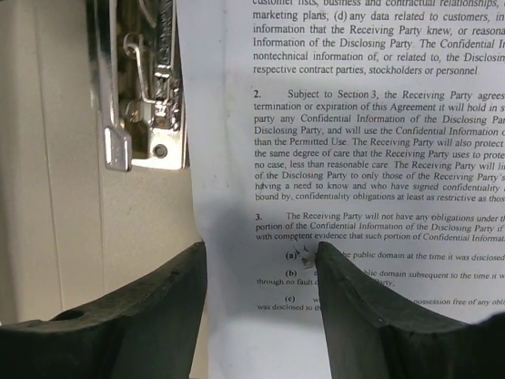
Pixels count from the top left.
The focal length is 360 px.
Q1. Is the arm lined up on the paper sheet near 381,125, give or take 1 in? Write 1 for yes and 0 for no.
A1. 0

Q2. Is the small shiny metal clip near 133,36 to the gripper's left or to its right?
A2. From what I can see, left.

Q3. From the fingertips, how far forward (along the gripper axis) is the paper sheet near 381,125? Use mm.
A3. I'd say 28 mm.

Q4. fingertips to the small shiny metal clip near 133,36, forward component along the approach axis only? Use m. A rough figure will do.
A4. About 0.04 m.

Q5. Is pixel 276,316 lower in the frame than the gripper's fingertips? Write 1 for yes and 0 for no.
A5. 1.

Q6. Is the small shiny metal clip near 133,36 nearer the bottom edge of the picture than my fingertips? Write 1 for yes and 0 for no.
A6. 0.

